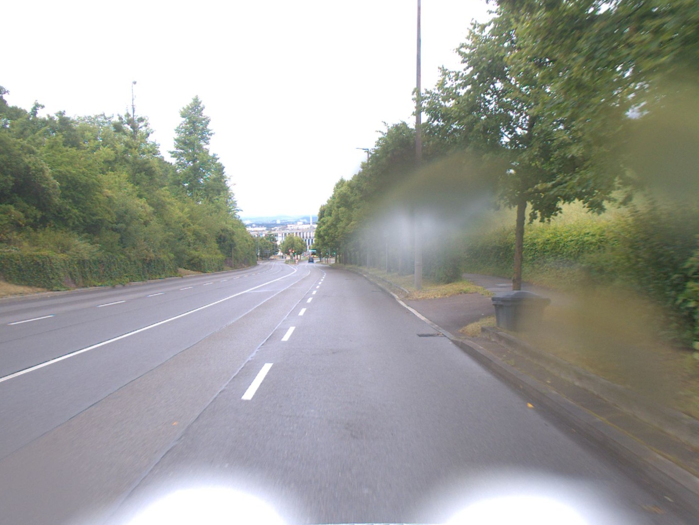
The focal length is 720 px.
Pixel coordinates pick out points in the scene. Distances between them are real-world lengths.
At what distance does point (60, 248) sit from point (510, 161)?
2226 cm

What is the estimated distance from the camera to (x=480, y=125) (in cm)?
1387

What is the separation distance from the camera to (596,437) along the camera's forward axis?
625cm

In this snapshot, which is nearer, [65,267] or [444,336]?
[444,336]

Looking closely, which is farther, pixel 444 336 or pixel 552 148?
pixel 444 336

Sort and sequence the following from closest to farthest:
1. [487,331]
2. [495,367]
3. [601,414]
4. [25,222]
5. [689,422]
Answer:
[689,422] → [601,414] → [495,367] → [487,331] → [25,222]

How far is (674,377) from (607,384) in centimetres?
66

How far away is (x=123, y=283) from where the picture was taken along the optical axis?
3629 centimetres

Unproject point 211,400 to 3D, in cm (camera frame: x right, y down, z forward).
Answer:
(-152, 144, 792)

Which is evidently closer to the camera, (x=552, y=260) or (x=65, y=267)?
(x=552, y=260)

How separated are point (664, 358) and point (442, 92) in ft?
28.6

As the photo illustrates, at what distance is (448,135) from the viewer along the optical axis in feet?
50.1

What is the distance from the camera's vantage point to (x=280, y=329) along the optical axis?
16.1 m

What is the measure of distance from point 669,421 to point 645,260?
153 inches

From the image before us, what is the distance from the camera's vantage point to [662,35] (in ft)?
17.1

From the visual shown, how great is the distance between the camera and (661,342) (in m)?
9.46

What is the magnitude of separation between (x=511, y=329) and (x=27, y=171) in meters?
24.6

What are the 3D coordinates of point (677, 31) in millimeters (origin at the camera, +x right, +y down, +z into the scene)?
(2360, -1582, 5135)

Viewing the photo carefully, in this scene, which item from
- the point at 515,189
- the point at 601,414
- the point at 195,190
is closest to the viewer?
the point at 601,414

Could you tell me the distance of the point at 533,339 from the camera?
36.0 feet

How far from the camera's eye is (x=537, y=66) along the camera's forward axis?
873 centimetres

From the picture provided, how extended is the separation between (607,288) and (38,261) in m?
23.3

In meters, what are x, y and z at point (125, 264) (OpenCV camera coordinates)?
(-12.11, 0.10, 38.82)
